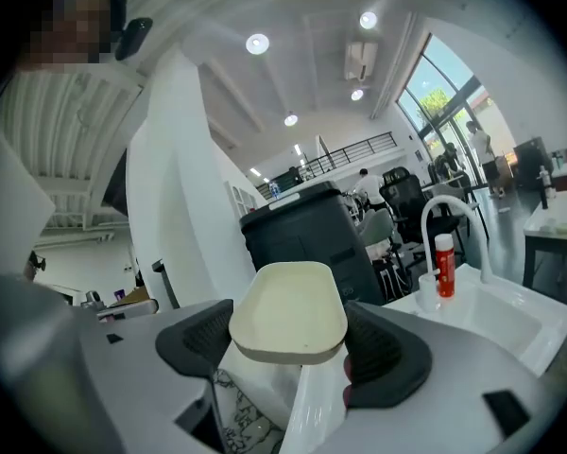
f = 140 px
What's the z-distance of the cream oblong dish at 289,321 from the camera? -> 0.09 m
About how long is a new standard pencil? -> A new standard pencil is about 19 centimetres long.
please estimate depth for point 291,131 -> 5.31 m
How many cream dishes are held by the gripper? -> The gripper is holding one cream dish.
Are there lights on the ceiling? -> Yes, several round ones.
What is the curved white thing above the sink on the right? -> It is a white gooseneck faucet.
